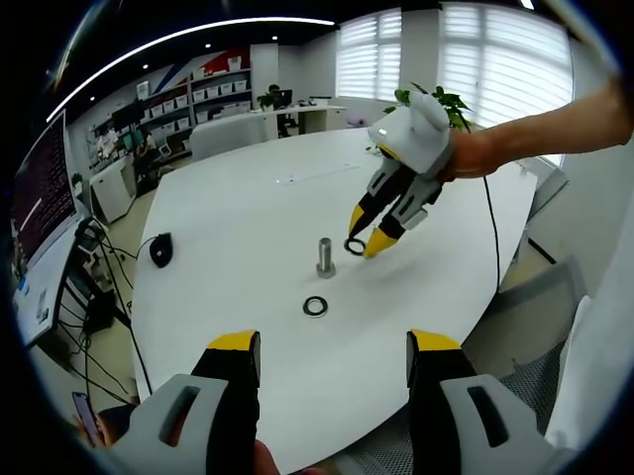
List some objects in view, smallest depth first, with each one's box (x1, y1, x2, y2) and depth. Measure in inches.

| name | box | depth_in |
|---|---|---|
| silver metal bolt | [316, 238, 336, 279] | 13.1 |
| black computer mouse | [150, 233, 173, 268] | 13.8 |
| green potted plant | [383, 82, 470, 130] | 26.5 |
| white cabinet | [263, 115, 278, 141] | 98.6 |
| green potted plant | [257, 93, 275, 111] | 107.1 |
| white cabinet | [326, 110, 347, 131] | 118.1 |
| black monitor | [276, 90, 292, 108] | 122.5 |

